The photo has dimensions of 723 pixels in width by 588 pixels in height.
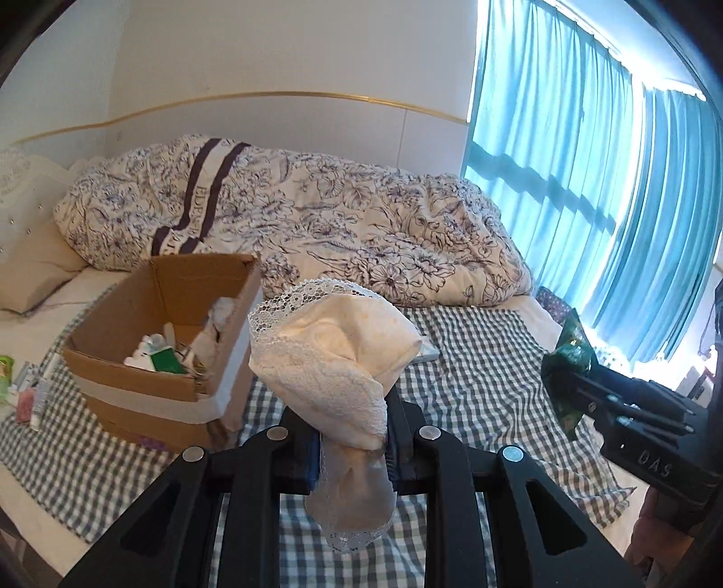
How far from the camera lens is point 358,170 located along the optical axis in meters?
0.817

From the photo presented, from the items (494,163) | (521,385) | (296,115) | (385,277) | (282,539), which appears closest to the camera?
(282,539)

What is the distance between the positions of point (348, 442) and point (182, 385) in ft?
0.612

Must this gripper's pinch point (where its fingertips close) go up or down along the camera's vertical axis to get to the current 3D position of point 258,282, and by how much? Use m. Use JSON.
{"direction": "up", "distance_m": 0.078}

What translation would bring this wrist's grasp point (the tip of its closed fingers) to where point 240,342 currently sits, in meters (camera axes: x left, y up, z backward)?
(0.126, -0.002, -0.172)

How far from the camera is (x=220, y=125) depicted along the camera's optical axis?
1.028m

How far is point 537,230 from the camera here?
1.436m

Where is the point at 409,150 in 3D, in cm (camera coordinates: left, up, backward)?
(-28.4, 76.5, -115.7)

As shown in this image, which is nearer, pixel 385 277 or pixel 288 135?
pixel 385 277

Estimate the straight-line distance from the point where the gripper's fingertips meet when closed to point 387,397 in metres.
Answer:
0.037

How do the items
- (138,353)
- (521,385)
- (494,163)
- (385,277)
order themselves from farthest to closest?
(494,163) → (385,277) → (521,385) → (138,353)

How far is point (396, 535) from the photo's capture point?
8.86 inches

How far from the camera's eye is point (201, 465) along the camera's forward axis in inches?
2.36

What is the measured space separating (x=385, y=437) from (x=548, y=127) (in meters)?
1.875

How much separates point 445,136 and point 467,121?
0.517ft

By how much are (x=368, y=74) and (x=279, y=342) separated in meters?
1.405

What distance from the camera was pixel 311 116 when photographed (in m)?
1.051

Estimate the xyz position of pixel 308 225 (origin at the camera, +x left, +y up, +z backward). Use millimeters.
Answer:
(113, 229, -719)

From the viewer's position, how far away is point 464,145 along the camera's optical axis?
3.718ft

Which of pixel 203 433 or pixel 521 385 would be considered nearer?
pixel 203 433

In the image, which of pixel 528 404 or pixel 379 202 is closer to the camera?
pixel 528 404

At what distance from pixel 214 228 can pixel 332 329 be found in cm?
75.8

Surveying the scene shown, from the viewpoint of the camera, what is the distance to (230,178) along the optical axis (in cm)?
73.9

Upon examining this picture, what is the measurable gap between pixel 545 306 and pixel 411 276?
5.563ft

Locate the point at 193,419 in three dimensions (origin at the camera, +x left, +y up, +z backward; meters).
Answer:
(0.146, -0.101, -0.216)

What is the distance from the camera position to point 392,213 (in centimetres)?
77.0

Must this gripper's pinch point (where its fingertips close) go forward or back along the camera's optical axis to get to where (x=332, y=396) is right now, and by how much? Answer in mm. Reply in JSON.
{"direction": "back", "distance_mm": 53}
